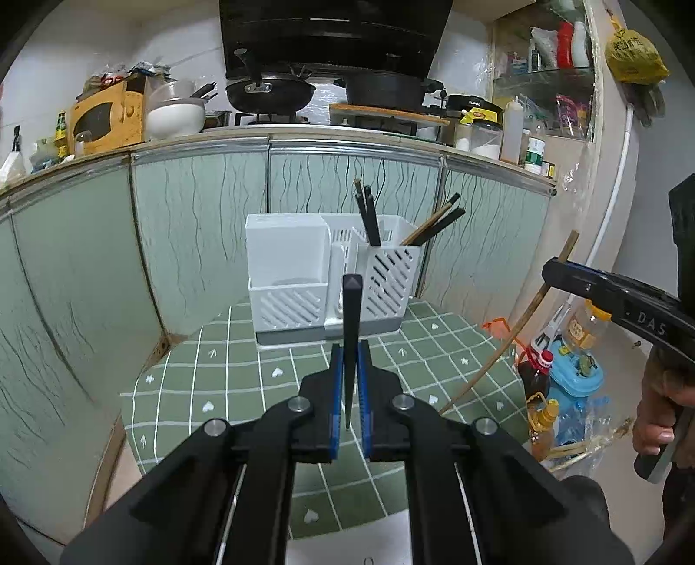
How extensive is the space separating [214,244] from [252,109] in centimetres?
48.1

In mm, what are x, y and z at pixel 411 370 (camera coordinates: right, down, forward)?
(96, 124, 377)

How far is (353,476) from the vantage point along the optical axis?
234mm

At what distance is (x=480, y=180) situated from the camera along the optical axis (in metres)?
0.637

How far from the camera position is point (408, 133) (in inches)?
33.90

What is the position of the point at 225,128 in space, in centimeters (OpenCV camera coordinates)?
(-33.4, -43.9, 58.5)

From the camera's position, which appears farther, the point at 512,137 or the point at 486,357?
the point at 512,137

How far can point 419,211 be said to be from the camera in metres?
0.694

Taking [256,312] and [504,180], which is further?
[504,180]

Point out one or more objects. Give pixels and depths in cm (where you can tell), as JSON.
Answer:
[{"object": "white utensil holder", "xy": [330, 287], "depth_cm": 36.8}, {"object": "black chopstick", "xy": [351, 317]}, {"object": "green checked table", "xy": [243, 383], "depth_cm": 32.6}, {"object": "blue container", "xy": [569, 374]}]

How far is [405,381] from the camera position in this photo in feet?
1.175

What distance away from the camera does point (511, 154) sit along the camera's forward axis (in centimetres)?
66.9

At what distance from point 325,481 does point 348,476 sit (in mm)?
25

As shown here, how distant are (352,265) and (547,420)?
62.2 cm

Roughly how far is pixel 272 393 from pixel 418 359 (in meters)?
0.228

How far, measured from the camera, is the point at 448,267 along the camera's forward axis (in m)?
0.774

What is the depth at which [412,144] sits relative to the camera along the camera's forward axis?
60.0cm

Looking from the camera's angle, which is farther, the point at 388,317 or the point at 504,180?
the point at 504,180
